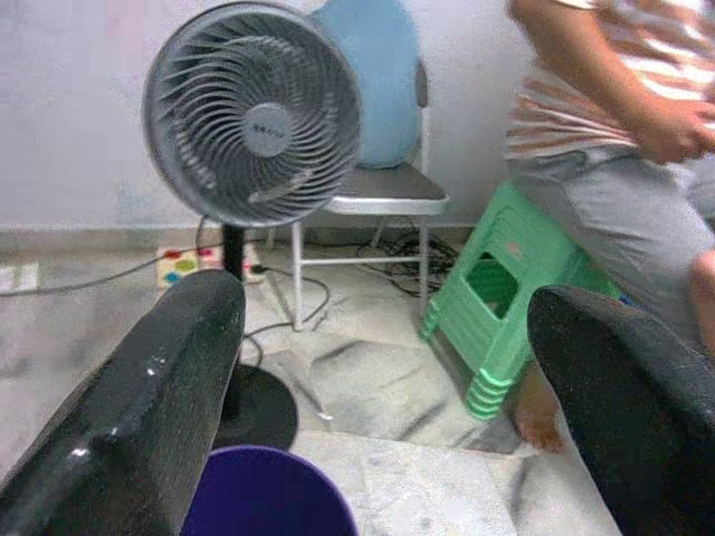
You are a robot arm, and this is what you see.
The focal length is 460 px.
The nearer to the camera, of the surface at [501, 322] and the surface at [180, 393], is the surface at [180, 393].
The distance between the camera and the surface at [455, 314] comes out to 1155 millimeters.
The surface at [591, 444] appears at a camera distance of 80 millimeters.
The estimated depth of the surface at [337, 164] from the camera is 610 millimeters.
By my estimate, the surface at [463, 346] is 1127 millimeters from the camera.
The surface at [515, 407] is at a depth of 1102 millimeters.
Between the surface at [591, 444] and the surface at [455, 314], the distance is 1097 millimeters.
